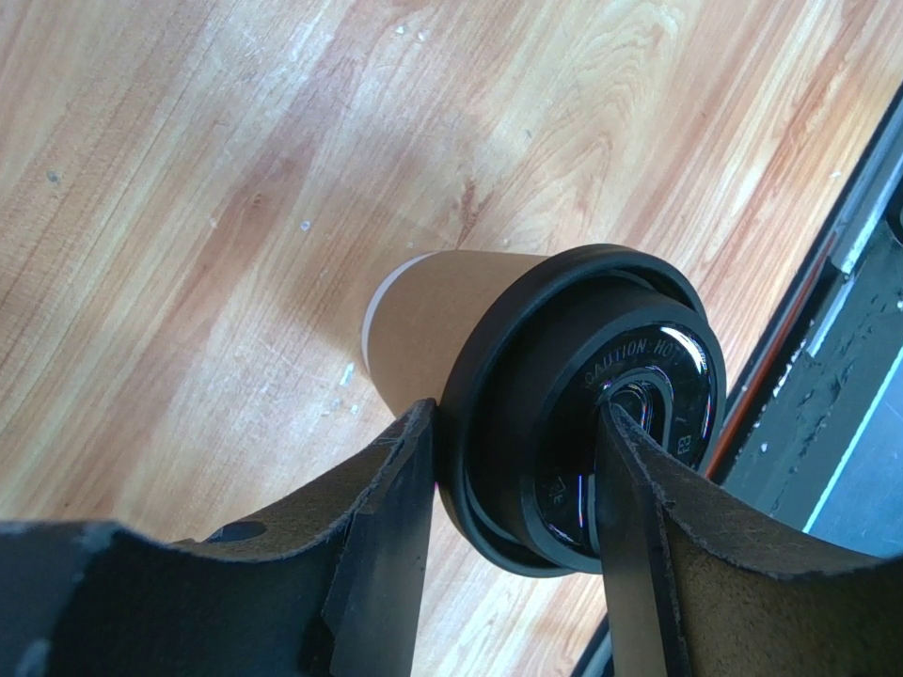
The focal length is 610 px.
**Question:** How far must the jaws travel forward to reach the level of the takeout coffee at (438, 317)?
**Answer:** 25 millimetres

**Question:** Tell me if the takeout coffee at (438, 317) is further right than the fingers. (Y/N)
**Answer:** N

